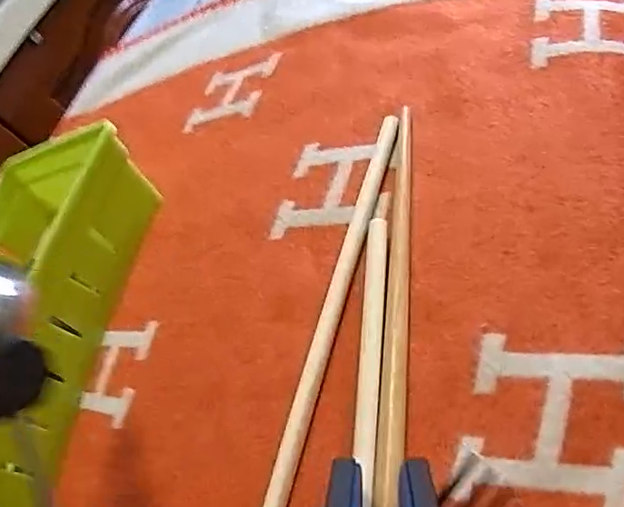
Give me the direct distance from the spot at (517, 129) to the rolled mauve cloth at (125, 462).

Not in frame.

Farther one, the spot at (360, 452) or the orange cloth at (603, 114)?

The orange cloth at (603, 114).

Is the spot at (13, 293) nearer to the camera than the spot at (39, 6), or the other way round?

The spot at (13, 293).

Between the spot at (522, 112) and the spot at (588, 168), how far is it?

3.5 centimeters.

